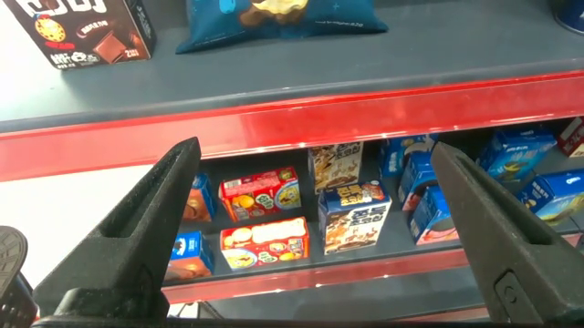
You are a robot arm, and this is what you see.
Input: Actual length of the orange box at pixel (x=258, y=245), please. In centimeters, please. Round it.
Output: 15 centimetres.
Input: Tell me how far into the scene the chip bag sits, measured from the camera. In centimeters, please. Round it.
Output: 26 centimetres.
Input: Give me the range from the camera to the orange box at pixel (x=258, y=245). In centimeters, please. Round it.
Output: 53 centimetres.
